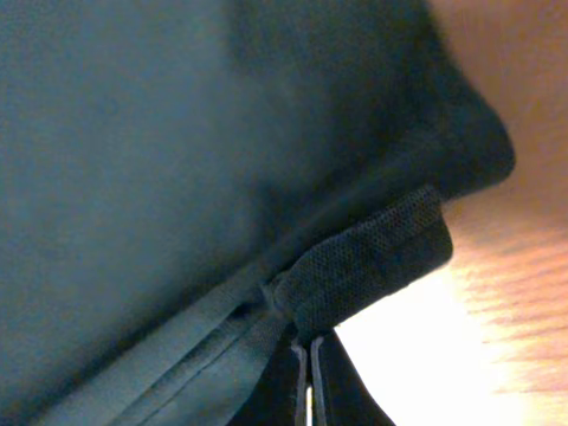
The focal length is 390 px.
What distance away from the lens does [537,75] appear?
0.422 feet

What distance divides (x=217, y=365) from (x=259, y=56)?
0.140 metres

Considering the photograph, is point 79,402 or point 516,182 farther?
point 79,402

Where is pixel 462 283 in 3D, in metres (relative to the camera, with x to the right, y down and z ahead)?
(0.068, 0.027, 0.143)

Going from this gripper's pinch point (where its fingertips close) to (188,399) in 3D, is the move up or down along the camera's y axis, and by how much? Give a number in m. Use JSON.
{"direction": "down", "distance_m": 0.056}

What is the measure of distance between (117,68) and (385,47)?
0.405 ft

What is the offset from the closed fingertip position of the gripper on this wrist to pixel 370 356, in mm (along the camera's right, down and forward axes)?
(31, 25, 63)

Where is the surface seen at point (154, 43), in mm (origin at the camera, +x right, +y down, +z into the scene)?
(-58, -76, 175)

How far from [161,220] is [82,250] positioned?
51 millimetres

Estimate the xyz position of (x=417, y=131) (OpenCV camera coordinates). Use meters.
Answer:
(0.051, -0.031, 0.145)

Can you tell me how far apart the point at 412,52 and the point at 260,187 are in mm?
81

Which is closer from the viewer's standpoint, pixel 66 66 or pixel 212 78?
pixel 212 78

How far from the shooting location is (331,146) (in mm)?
156

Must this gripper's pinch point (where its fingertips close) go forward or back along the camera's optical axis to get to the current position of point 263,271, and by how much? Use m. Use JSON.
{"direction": "forward", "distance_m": 0.076}

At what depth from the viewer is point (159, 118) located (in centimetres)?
18.2

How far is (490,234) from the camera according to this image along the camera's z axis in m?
0.138

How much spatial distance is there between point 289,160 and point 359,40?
0.054m

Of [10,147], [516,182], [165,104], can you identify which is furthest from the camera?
[10,147]

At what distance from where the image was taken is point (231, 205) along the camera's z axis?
174 millimetres

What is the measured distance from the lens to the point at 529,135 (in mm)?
131

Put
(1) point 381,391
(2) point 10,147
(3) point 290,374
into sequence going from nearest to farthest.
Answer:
(3) point 290,374 → (1) point 381,391 → (2) point 10,147

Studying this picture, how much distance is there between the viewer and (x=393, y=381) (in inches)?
6.12

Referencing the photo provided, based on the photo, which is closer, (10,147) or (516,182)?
(516,182)

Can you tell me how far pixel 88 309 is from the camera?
0.205m

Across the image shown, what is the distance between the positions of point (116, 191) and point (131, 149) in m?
0.022

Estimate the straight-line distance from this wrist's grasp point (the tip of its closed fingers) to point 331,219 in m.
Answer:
0.071

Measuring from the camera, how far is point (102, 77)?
0.615 ft
